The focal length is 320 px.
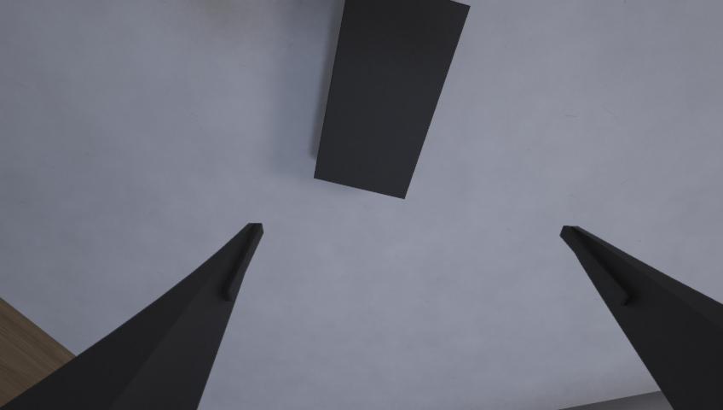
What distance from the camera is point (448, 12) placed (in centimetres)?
20.4

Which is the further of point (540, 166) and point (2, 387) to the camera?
point (2, 387)

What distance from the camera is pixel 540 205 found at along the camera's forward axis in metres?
0.303

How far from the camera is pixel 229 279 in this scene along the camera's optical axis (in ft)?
0.299

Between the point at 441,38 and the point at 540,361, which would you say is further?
the point at 540,361

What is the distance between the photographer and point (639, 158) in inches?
10.92

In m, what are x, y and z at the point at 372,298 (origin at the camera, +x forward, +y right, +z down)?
(0.369, 0.012, 0.107)

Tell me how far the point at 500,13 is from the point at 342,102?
0.425ft

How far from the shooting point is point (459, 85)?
0.838ft

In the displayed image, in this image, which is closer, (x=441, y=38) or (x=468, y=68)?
(x=441, y=38)

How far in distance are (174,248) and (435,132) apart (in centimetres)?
29.5

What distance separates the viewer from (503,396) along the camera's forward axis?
0.447 meters

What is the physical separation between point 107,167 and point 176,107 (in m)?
0.099

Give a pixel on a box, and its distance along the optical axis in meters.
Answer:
(385, 90), 0.228 meters

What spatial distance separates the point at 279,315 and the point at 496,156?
299mm

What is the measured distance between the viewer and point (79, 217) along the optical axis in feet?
1.091

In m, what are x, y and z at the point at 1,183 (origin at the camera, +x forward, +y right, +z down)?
(0.317, -0.354, -0.021)

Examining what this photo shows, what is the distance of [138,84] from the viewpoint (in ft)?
0.872
